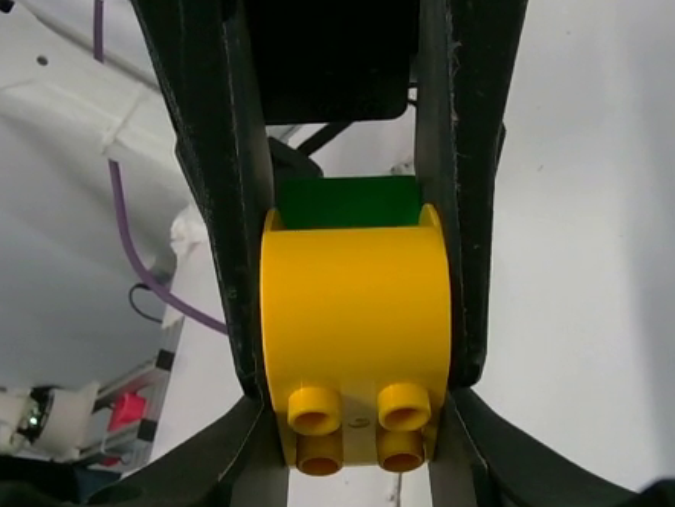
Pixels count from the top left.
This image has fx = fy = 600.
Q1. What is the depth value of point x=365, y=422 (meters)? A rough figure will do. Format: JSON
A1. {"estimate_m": 0.11}

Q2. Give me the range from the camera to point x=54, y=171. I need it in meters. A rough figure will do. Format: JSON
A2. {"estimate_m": 1.15}

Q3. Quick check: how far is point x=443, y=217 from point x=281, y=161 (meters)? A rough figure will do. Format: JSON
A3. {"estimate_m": 0.37}

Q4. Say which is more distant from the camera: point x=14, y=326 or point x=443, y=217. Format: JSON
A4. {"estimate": "point x=14, y=326"}

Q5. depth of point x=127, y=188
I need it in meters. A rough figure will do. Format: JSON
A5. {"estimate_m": 1.18}

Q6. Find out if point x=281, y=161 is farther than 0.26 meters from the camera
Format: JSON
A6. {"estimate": true}

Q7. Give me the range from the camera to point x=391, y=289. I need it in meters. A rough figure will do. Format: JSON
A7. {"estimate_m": 0.10}

